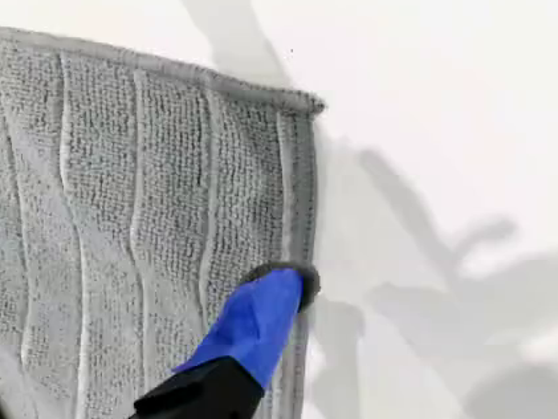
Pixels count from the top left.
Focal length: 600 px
Looking through the camera, the spot at pixel 552,118 is about five inches away.
The actual distance between the spot at pixel 252,158 and the spot at pixel 386,25 is close to two inches.
From the spot at pixel 232,220 to the spot at pixel 438,410 it is three inches.
The depth at the spot at pixel 279,226 is six inches.
The distance from the camera to the spot at pixel 386,25 is five inches.
